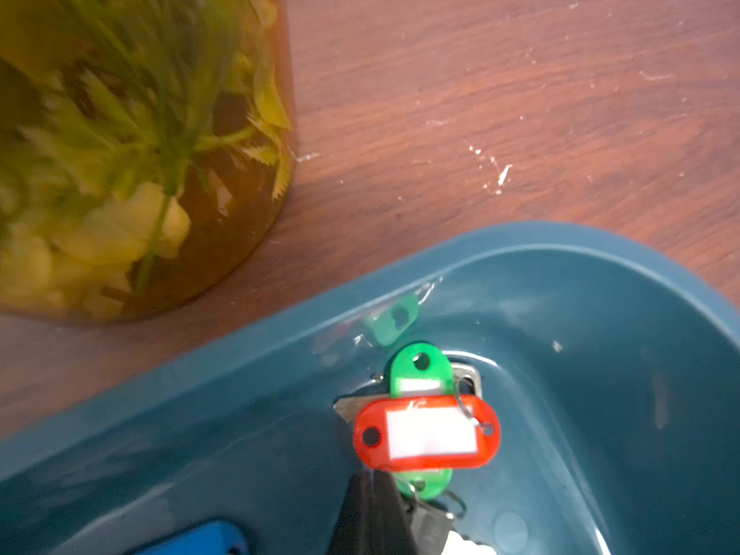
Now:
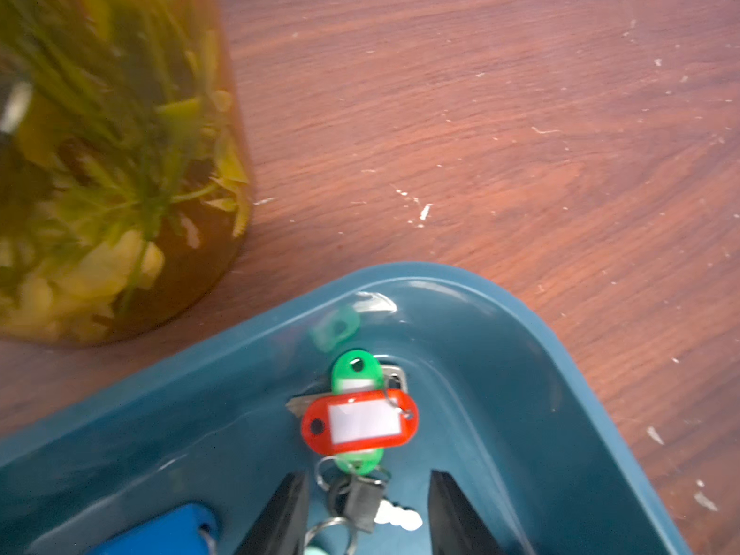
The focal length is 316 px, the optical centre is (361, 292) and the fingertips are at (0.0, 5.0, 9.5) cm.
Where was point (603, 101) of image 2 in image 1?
[732, 40]
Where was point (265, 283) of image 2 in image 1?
[308, 256]
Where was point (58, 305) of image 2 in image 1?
[60, 271]
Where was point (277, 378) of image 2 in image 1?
[323, 374]
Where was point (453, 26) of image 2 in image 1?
out of view
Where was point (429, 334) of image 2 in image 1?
[515, 327]
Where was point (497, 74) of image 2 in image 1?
[595, 5]
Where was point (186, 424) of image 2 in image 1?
[215, 427]
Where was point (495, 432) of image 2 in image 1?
[596, 456]
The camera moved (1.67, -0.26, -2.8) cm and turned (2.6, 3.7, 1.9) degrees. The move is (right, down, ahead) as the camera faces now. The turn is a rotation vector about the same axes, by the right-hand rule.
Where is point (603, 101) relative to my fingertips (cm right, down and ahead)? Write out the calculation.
Match in image 1: (732, 40)
Lens distortion: small
With the camera's turn undone = (732, 40) rotated by (-2.6, -3.7, -1.9) degrees = (669, 68)
Parallax in x = 669 − 603 = 66 px
Pixels from centre = 669 − 361 = 308 px
Depth = (focal length × move right − pixels from centre × move ahead) / parallax = (316 × 1.67 − 308 × (-2.8)) / 66 = (527.72 − (-862.4)) / 66 = 1390.12 / 66 = 21.1 cm
Right of the camera ≈ 16.2 cm
Down from the camera ≈ -12.0 cm
Offset = (right, down, depth) − fingertips = (16.2, -12.0, 21.1) − (0.0, 5.0, 9.5) = (16.2, -17.0, 11.6) cm
Between the fingers? no
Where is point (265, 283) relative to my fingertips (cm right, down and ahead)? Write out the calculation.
Match in image 1: (308, 256)
Lens distortion: small
With the camera's turn undone = (308, 256) rotated by (-2.6, -3.7, -1.9) degrees = (286, 272)
Parallax in x = 286 − 265 = 21 px
Pixels from centre = 286 − 361 = -75 px
Depth = (focal length × move right − pixels from centre × move ahead) / parallax = (316 × 1.67 − (-75) × (-2.8)) / 21 = (527.72 − 210) / 21 = 317.72 / 21 = 15.1 cm
Right of the camera = (x − centre x) × depth / focal length = (265 − 361) × 15.1 / 316 = -4.6 cm
Down from the camera = (y − centre y) × depth / focal length = (283 − 292) × 15.1 / 316 = -0.4 cm
Offset = (right, down, depth) − fingertips = (-4.6, -0.4, 15.1) − (0.0, 5.0, 9.5) = (-4.6, -5.4, 5.6) cm
Between the fingers? no
